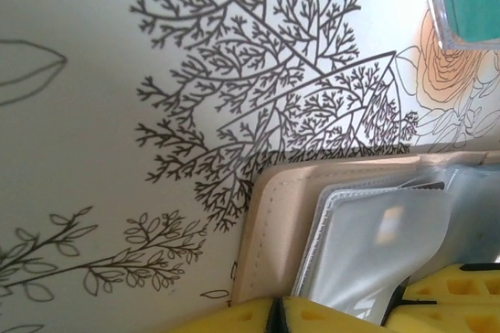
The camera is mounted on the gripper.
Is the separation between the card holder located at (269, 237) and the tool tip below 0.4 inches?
no
